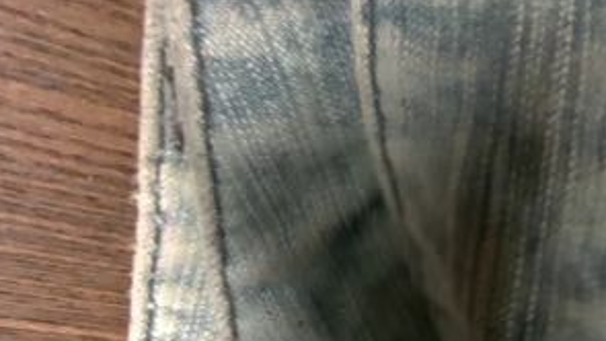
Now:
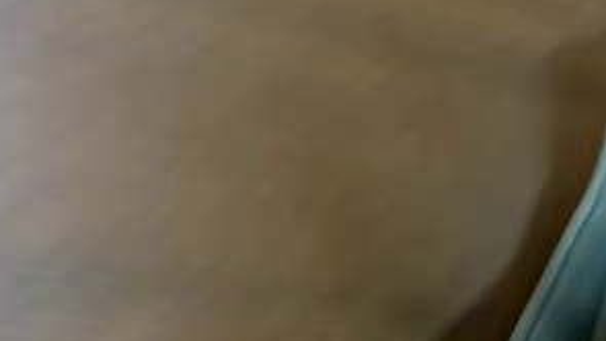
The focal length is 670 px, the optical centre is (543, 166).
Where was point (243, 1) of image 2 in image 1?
out of view
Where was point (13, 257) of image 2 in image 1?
out of view
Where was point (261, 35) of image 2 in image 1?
out of view
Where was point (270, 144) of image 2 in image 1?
out of view
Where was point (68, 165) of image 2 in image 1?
out of view
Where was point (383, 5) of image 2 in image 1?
out of view
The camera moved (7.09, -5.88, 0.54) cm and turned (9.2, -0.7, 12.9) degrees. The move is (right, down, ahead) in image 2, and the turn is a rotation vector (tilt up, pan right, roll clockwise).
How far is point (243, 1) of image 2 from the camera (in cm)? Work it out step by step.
Match in image 1: out of view, so can't triangulate
Depth by eye ≈ 12.1 cm
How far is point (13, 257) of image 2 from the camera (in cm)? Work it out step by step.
Match in image 1: out of view, so can't triangulate
Depth by eye ≈ 10.5 cm
